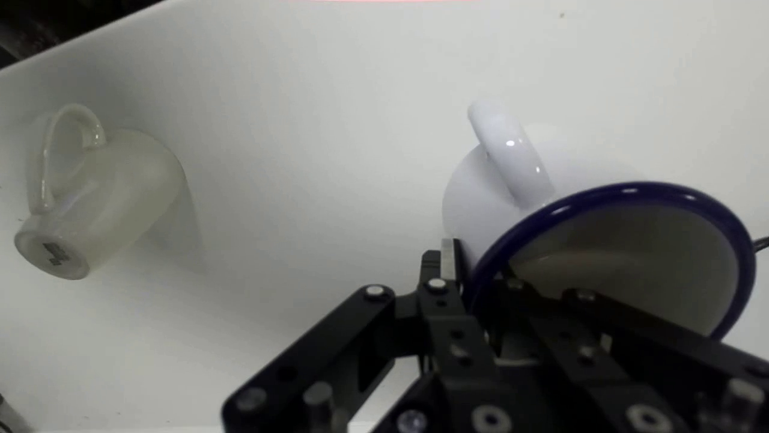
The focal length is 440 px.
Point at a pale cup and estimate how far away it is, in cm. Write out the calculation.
Position in the image: (115, 192)
Edge pixels: (44, 271), (132, 130)
Span in the image = sqrt((132 - 44)^2 + (271 - 130)^2) = 166 px
Physical span ≈ 11.2 cm
Distance = focal length * physical span / span in the image = 440 * 11.2 / 166 = 29.7 cm
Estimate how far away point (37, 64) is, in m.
0.307
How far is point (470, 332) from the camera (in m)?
0.101
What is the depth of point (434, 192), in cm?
33.5
